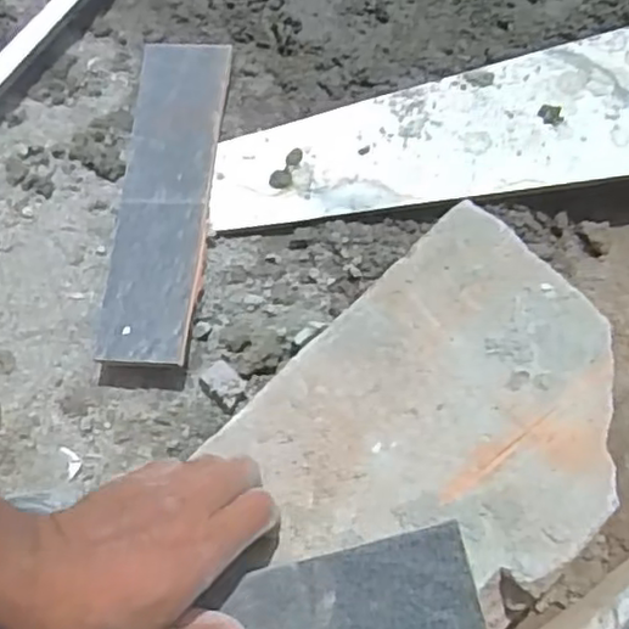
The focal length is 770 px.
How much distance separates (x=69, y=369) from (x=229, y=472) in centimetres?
20.2

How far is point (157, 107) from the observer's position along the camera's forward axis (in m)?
0.623

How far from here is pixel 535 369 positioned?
1.575ft

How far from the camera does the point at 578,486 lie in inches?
17.82

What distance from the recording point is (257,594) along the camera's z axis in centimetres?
41.7

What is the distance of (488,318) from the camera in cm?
49.2

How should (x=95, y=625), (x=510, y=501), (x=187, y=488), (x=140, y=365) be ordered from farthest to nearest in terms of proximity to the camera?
(x=140, y=365) > (x=510, y=501) > (x=187, y=488) > (x=95, y=625)

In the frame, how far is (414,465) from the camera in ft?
1.499

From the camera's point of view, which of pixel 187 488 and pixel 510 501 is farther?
pixel 510 501

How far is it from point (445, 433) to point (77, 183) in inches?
13.87

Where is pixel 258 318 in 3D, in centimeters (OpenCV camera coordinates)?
(-4.1, 0.2, 56.2)

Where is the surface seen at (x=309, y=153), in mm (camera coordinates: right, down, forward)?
(-4, -126, 601)

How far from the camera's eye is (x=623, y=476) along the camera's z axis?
534 millimetres

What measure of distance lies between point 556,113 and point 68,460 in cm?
44.1

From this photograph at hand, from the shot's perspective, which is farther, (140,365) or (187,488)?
(140,365)

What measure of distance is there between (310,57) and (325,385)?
0.325m

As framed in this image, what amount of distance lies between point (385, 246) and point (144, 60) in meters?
0.272

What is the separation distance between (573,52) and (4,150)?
0.469 meters

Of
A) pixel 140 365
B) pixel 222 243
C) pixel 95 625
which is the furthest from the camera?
pixel 222 243

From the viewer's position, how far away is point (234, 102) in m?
0.649

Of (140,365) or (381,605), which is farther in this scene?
(140,365)

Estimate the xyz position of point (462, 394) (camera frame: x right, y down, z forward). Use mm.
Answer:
(90, 49, 474)

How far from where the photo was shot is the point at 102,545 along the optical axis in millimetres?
364
